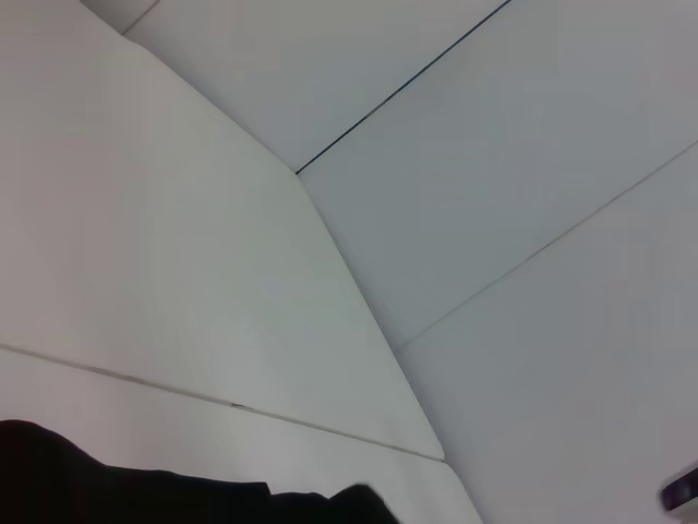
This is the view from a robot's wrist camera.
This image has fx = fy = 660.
How far is the black shirt at (x=165, y=497) from me, looking through this camera? Roughly is fine. Reply in plain English.
Answer:
Close to 389 mm.
How far is pixel (x=68, y=236) from me, looking through this camera? Roughly is fine. Reply in plain English.
Answer:
Close to 477 mm.
How far is pixel (x=593, y=443) from me, looking through this camera? Roughly is fine. Reply in plain English.
Answer:
Close to 835 mm.
How far is pixel (x=337, y=333) from me, looking through this camera? Roughly is fine. Reply in plain English.
Answer:
Close to 836 mm.
How far is pixel (x=458, y=104) from me, looking through this camera? Roughly is fine. Reply in plain English.
Answer:
Close to 1066 mm.
How far is pixel (x=115, y=241) from me, looking through this camera? Roughly is fine. Reply in plain English.
Answer:
Close to 526 mm.
